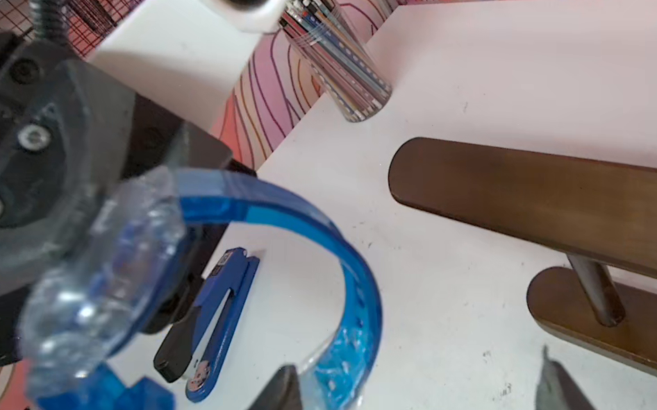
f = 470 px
Need to know the nearer one: the watch at [104, 282] or the small round sticker at [196, 379]. the watch
Please compare pixel [160, 209] and the blue stapler at [217, 313] and say which is nearer to the camera. Pixel [160, 209] is closer to the camera.
Any idea how far pixel [160, 209] is from the blue stapler at [217, 313]? Report lengths in mm. No need to be exact. Best guess: 493 millimeters.
